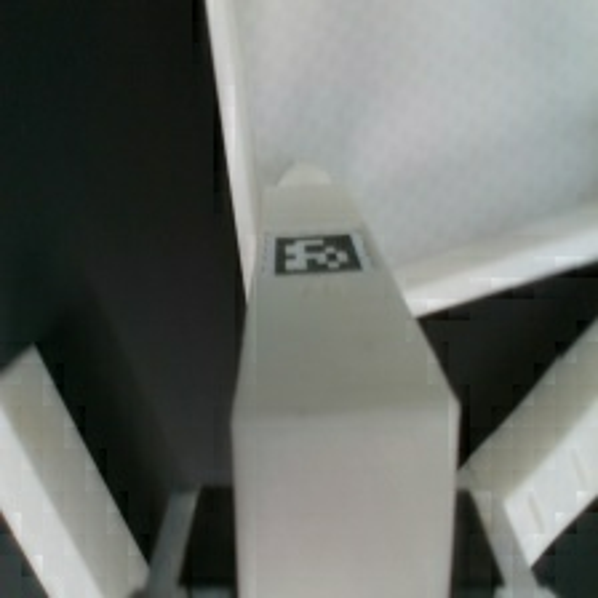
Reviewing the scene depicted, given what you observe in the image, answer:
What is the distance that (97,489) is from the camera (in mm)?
211

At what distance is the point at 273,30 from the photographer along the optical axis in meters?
0.183

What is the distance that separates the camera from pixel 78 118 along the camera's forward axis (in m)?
0.193

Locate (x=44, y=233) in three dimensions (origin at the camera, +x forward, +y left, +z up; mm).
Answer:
(201, 123, 16)

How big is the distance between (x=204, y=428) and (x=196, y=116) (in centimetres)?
8.6

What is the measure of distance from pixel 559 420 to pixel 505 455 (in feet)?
0.077

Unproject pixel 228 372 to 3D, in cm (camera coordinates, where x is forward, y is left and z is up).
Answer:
(20.8, 3.7, -2.2)

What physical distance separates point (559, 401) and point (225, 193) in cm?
15.8

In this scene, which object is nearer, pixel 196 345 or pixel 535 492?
pixel 535 492

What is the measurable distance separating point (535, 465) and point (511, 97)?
8.9cm

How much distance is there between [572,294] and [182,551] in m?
0.192

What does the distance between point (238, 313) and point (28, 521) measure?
10.6cm

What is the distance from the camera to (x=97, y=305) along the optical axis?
0.205m

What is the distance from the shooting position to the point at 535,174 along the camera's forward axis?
0.187m

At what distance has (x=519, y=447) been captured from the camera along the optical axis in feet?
0.620

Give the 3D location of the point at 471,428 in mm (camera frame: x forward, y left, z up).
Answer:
(206, -82, -37)

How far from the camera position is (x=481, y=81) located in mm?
183

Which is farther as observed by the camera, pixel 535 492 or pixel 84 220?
pixel 84 220

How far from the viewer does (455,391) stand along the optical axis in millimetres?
205

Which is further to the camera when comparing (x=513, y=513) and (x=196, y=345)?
(x=196, y=345)

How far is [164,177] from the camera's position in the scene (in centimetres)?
19.5
